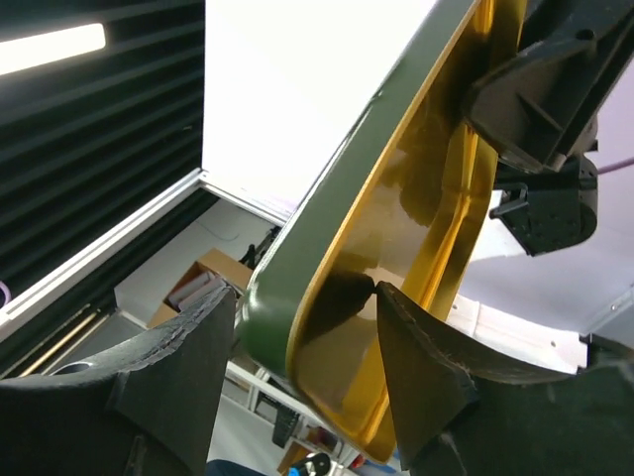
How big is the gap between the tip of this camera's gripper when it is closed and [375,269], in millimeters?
32

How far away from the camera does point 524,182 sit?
1.037ft

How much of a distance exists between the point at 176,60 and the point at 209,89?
1535mm

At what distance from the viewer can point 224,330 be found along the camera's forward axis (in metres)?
0.130

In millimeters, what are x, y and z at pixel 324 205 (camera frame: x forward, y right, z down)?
(108, 2, -10)

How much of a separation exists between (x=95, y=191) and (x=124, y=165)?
0.851 feet

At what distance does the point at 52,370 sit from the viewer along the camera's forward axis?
7.351 ft

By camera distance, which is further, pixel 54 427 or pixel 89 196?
pixel 89 196

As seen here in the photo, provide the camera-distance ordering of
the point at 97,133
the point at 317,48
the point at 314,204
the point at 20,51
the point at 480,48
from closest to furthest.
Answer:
the point at 314,204 < the point at 480,48 < the point at 317,48 < the point at 20,51 < the point at 97,133

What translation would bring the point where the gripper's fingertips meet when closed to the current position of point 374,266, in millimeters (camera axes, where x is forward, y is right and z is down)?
(10, 28, -9)

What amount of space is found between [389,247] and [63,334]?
8.873 ft

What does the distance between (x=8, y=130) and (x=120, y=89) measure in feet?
1.850

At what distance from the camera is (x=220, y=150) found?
0.911 metres

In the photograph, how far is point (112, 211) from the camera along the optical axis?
2212 mm

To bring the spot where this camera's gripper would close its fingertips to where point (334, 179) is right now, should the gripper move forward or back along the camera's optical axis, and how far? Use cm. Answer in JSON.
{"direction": "back", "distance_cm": 3.7}

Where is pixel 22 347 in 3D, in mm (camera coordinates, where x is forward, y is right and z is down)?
(2117, -1622, 583)

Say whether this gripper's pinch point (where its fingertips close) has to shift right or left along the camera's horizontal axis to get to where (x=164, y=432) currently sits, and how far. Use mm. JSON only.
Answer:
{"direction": "left", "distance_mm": 27}

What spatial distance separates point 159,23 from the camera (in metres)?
1.981

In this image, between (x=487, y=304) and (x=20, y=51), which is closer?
(x=487, y=304)

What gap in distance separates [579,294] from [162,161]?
93.21 inches

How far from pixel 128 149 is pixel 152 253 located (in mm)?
837

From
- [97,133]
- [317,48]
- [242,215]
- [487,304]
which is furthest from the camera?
[242,215]

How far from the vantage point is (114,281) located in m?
2.468

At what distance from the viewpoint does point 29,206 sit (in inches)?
65.28

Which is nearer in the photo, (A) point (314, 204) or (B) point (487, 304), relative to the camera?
(A) point (314, 204)

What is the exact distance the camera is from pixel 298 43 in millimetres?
678

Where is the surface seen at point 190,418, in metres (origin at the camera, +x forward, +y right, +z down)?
(0.097, -0.032, 0.044)
